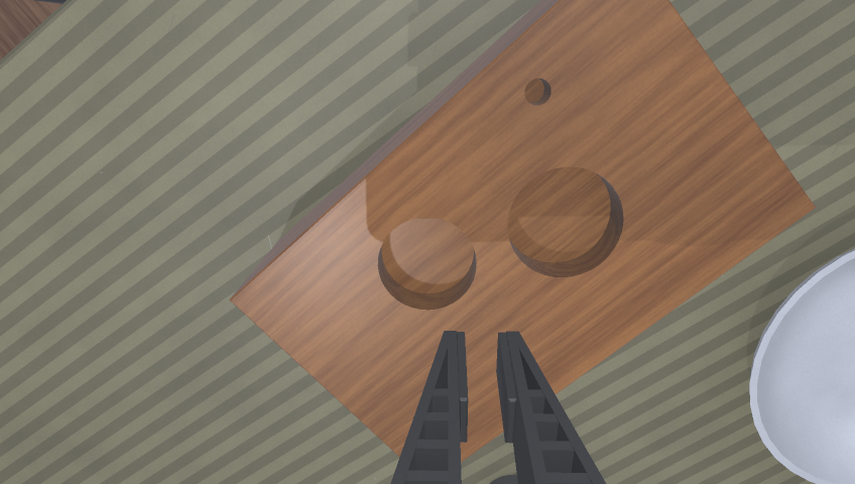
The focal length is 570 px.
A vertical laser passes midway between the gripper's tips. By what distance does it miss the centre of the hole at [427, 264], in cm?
1.3 cm

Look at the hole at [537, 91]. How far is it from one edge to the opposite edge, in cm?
0.8 cm

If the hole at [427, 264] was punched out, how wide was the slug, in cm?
3.1 cm

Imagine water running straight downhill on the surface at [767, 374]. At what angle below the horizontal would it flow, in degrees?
38°

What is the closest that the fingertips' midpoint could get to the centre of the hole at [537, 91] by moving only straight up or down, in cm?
5.4 cm

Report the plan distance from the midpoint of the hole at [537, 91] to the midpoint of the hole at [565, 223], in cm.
4.0 cm

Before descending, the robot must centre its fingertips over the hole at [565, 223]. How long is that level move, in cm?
3.2 cm

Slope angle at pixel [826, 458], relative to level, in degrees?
50°

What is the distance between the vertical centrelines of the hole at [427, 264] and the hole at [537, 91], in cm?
6.1 cm

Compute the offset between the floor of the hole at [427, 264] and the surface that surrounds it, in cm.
1.3 cm

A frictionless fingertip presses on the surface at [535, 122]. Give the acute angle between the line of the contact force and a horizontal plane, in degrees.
90°

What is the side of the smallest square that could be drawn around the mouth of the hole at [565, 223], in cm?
3.5 cm

